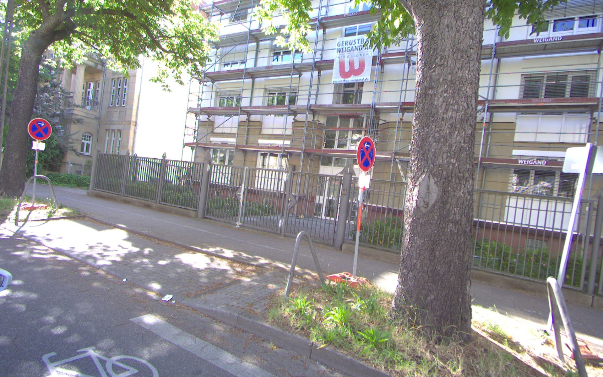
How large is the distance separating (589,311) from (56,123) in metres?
32.8

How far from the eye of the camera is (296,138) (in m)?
16.2

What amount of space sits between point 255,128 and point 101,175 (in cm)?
792

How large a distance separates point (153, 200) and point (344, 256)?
1121cm

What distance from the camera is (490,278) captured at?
21.6 ft

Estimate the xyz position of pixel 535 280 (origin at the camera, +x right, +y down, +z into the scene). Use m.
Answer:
(4.80, 1.65, 6.40)

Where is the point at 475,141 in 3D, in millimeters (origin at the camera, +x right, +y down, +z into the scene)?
(1780, -553, 3198)

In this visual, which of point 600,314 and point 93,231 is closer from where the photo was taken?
point 600,314

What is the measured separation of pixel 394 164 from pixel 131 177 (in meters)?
11.5

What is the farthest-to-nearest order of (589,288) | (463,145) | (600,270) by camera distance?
(589,288)
(600,270)
(463,145)

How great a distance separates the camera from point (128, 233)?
7.94m

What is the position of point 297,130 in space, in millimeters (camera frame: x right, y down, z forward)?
(-283, -3340, 16172)

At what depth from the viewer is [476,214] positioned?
3.35 m

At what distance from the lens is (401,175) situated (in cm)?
1353

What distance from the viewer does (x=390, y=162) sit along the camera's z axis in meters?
13.8

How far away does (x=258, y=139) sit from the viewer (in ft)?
57.3

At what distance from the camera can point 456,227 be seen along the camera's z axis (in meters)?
3.15

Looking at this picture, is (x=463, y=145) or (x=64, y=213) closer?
(x=463, y=145)

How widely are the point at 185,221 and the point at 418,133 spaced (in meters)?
8.98

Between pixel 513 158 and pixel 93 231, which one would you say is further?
pixel 513 158

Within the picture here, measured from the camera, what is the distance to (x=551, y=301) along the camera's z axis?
19.3 ft

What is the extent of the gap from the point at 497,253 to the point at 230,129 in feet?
51.4

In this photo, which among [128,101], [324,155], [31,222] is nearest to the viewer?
[31,222]
